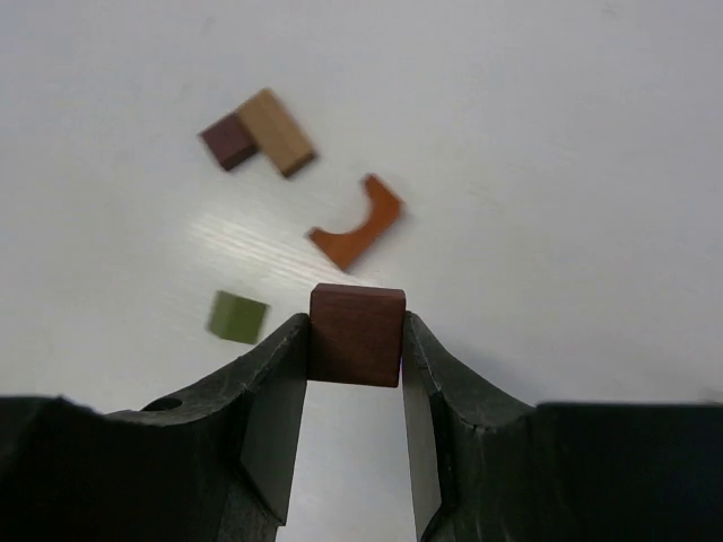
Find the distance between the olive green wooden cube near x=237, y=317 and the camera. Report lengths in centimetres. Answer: 29.5
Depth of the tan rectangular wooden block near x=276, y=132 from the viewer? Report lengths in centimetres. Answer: 30.7
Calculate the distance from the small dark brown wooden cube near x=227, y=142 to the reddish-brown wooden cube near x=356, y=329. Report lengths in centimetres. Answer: 21.9
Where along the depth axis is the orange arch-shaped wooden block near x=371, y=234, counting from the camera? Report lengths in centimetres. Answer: 28.1
